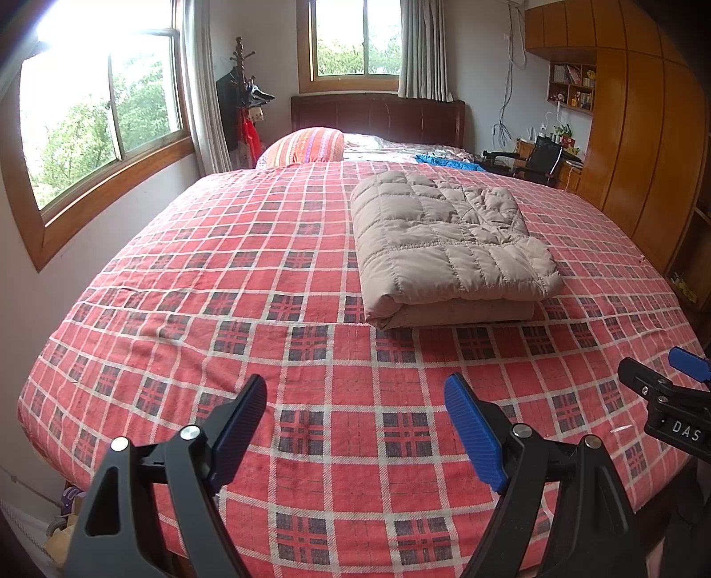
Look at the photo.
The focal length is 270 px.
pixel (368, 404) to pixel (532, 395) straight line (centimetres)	15.3
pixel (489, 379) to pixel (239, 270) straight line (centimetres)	32.0
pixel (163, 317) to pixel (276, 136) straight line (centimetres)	248.1
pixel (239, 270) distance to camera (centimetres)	33.5
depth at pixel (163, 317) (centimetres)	27.3
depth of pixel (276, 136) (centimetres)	213.3
